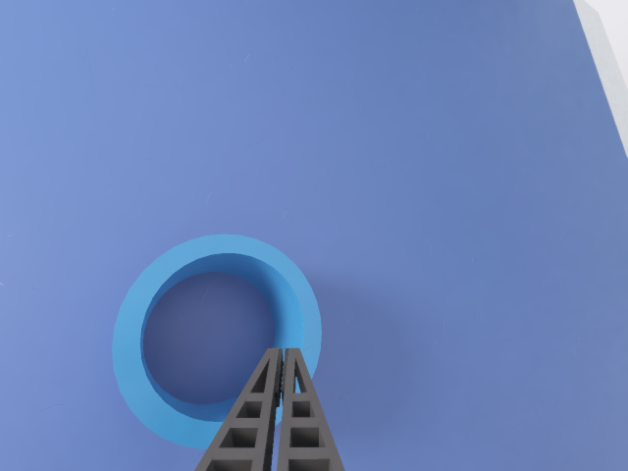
Find the depth of point (449, 352). Tell me briefly. Roughly 26.6 centimeters.
Find the depth of point (282, 160). Tell me briefly. Roughly 25.1 centimeters.
Find the depth of point (438, 322). Tell me briefly. Roughly 27.1 centimeters.
Find the depth of point (597, 102). Tell me briefly. Roughly 59.9 centimeters.
Find the depth of point (1, 412). Tell me briefly. Roughly 14.4 centimeters.
Find the depth of point (600, 438). Tell me briefly. Roughly 31.7 centimeters.
